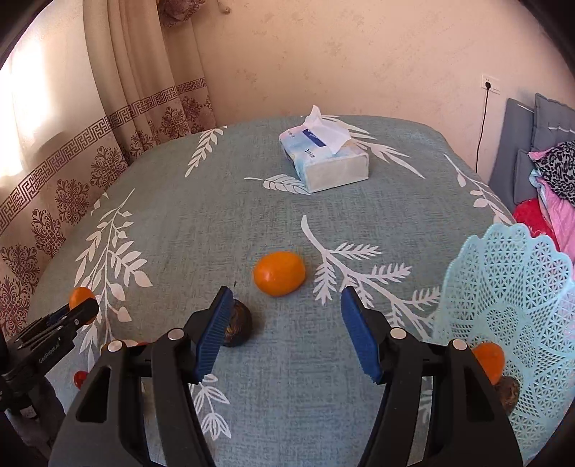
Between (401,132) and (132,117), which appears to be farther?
(132,117)

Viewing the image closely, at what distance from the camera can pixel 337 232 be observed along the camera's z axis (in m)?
0.228

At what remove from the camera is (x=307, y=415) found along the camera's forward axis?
11.7 cm

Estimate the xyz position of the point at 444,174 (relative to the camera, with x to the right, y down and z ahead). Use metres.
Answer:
(0.255, -0.099, 0.276)

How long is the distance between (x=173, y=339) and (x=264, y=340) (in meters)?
0.108

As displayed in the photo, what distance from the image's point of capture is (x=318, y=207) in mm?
257

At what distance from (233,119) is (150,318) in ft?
3.461

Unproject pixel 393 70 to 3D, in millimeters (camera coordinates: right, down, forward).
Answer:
(499, -762, 715)

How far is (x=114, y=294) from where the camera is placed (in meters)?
0.208

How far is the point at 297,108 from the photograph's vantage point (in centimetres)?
92.8

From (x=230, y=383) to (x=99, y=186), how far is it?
61.1cm

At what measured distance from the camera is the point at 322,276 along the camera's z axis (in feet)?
0.647

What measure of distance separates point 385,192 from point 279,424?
27.3cm

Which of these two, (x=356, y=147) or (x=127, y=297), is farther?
(x=356, y=147)

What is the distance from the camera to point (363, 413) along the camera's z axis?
0.111 metres

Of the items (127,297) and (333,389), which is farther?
(127,297)

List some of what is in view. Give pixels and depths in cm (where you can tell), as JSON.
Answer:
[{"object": "brown fruit", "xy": [509, 393]}, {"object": "light blue mesh basket", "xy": [510, 287]}, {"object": "tissue pack", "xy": [325, 160], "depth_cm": 25.2}]

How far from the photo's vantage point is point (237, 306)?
0.168 m
